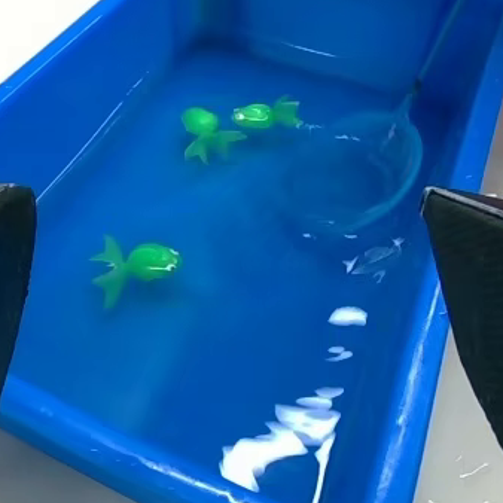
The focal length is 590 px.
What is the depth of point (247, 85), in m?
0.345
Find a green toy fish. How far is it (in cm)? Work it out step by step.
Pixel: (259, 116)
Opposite edges: (232, 115), (296, 112)
Span in the image = sqrt((296 - 232)**2 + (115 - 112)**2) = 64 px
Actual span ~ 3.6 cm
Depth = focal length * actual span / span in the image = 590 * 3.6 / 64 = 33.2 cm
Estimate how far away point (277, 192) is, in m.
0.287
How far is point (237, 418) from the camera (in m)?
0.211
